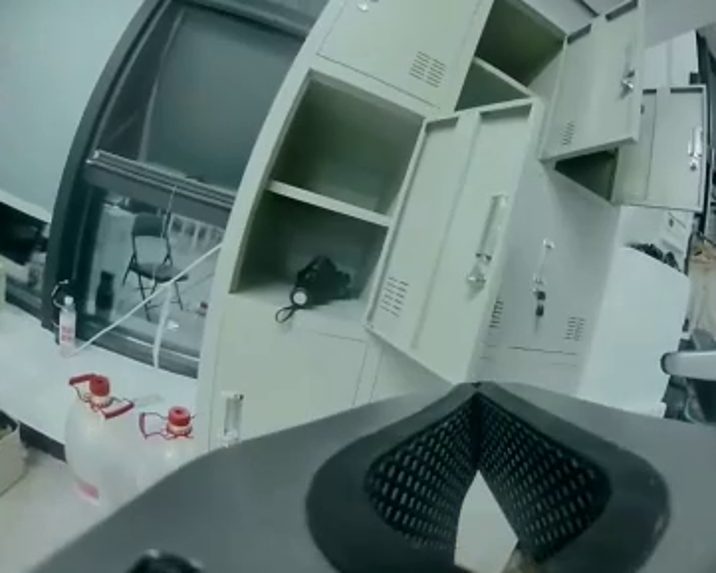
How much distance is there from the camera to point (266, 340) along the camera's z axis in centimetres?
56.5

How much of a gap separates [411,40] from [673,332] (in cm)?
124.3

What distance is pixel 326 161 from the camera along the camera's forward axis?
90.7 cm

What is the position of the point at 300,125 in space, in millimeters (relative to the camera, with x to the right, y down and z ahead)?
(-199, -476, 869)

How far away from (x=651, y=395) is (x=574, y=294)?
1.996 ft

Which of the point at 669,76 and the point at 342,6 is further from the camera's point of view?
the point at 669,76

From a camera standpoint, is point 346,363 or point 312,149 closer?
point 346,363

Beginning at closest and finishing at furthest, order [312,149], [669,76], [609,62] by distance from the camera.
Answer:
[609,62] < [312,149] < [669,76]

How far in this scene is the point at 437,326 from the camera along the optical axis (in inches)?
16.82

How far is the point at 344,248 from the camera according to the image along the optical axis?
0.942m

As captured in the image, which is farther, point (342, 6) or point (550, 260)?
point (550, 260)

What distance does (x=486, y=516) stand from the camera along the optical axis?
2.221 ft

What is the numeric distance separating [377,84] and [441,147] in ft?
0.591

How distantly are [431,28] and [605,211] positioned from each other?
0.659m

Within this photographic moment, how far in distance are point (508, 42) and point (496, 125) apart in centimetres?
58.3

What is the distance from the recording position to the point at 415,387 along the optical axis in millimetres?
617

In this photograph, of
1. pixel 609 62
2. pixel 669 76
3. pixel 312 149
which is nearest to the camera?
pixel 609 62

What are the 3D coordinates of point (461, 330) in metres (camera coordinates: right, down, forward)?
(0.135, 0.062, 0.387)

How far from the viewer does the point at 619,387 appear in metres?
0.683

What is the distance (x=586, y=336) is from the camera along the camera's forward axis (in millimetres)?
663

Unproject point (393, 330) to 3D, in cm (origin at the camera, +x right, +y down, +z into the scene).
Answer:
(5.9, 7.5, 51.8)

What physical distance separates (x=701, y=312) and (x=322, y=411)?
257.0 cm

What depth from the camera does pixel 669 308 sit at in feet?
2.151
